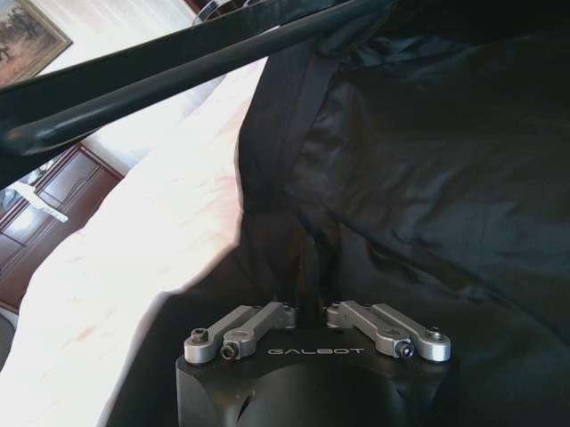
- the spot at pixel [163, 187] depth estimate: 71.2 centimeters
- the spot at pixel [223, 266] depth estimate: 31.1 centimeters
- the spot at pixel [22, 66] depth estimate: 261.2 centimeters
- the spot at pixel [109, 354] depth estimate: 33.2 centimeters
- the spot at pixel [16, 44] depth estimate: 258.2 centimeters
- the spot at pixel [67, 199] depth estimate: 243.6 centimeters
